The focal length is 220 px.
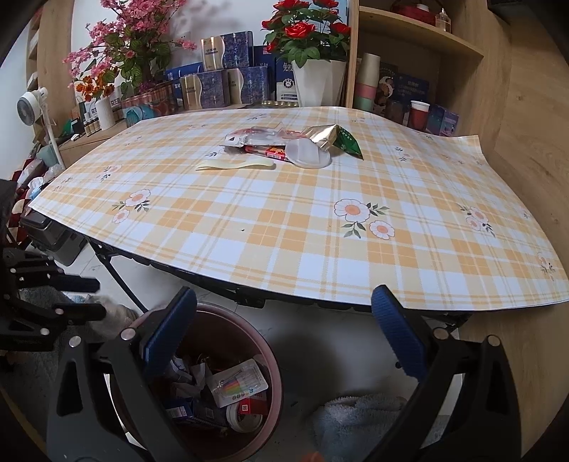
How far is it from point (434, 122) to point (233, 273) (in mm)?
857

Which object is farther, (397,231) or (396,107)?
(396,107)

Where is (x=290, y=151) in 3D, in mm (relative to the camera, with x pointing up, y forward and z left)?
(109, 299, -8)

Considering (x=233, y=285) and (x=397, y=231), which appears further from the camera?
(x=397, y=231)

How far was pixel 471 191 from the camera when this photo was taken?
280 mm

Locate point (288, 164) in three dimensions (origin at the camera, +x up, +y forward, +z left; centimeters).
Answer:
(9.0, 30.1, -0.5)

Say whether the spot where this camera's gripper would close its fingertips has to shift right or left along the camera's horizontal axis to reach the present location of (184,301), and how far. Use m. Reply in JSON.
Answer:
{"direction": "left", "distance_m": 0.051}

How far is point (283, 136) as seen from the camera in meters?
0.344

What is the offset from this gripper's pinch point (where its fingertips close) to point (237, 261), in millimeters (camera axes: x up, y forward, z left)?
(10, 45, 40)

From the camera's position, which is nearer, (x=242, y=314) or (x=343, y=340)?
(x=343, y=340)

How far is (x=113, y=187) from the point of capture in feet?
0.883

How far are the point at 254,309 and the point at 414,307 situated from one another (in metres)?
0.584

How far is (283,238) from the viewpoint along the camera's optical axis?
193 millimetres

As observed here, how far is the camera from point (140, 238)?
18.9 centimetres

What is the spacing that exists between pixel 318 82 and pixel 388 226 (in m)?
0.539

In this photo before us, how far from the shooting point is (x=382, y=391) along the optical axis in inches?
17.41

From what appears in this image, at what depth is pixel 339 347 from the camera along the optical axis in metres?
0.560

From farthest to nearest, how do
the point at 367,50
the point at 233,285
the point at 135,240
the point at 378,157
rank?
the point at 367,50
the point at 378,157
the point at 135,240
the point at 233,285

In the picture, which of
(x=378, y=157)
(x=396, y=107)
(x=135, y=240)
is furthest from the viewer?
(x=396, y=107)

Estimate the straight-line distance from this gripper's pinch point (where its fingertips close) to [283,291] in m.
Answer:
0.026

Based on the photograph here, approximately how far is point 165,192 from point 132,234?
7.9 cm

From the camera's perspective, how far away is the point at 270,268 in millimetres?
169

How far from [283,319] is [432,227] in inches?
21.19

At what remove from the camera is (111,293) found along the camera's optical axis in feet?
2.109

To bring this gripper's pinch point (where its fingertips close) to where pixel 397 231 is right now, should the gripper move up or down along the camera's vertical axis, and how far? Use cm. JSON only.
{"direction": "up", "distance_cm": 3.2}

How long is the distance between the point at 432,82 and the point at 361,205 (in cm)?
90.9

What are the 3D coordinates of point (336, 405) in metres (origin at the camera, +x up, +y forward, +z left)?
(-0.354, 0.320, -0.102)
